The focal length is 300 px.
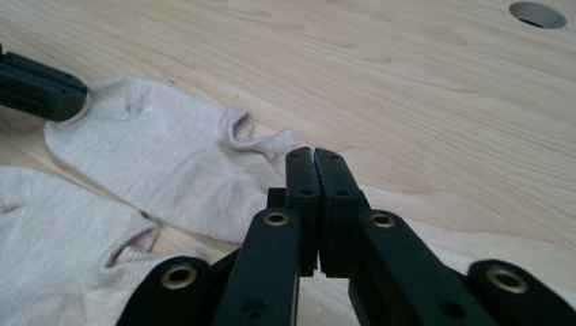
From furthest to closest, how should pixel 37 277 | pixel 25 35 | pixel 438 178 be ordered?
pixel 25 35 > pixel 438 178 > pixel 37 277

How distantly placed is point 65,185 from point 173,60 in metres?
0.117

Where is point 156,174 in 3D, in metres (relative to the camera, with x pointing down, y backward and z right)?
(0.006, -0.165, -0.073)

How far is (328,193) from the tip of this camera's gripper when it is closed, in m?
0.034

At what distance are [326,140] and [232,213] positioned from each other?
0.073 m

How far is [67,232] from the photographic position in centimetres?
14.5

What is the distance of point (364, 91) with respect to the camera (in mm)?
209

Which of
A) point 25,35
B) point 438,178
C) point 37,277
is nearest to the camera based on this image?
point 37,277

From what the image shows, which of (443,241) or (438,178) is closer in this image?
(443,241)

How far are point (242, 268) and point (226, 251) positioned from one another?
0.297 ft

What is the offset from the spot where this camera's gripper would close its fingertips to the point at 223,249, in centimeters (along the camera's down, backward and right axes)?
(3.3, -3.0, -4.0)

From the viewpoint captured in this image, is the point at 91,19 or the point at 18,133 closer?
the point at 18,133

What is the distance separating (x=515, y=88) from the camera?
215 millimetres

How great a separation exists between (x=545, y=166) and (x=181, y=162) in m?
0.216

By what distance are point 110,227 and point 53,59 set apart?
16.2cm

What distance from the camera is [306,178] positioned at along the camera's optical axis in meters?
0.086

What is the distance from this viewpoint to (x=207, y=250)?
0.467 ft

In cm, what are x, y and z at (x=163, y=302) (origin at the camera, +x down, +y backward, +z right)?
(2.4, -5.1, -2.1)

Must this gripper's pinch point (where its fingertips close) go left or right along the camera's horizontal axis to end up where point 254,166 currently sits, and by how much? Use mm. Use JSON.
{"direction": "left", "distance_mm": 27}

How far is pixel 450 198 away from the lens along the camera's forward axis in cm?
16.1

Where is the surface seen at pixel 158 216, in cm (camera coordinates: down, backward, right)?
(2.7, -15.1, -6.6)

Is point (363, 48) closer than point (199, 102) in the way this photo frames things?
No

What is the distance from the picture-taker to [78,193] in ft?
0.516

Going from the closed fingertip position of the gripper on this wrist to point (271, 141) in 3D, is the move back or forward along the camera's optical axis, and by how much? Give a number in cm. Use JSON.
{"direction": "forward", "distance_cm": 6.1}

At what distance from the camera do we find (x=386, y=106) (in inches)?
7.91

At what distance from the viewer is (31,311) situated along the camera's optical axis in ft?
0.410

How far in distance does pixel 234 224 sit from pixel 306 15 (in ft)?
0.677
